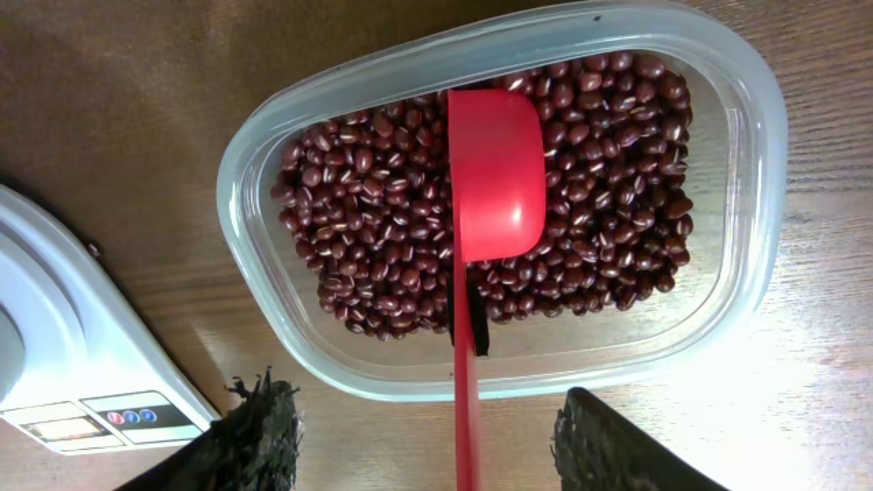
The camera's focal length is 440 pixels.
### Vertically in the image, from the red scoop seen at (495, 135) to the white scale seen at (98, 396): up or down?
Down

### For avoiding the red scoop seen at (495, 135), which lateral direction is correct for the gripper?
Left

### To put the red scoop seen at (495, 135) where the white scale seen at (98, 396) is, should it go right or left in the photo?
Left

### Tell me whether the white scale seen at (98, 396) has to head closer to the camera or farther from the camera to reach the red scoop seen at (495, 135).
Closer

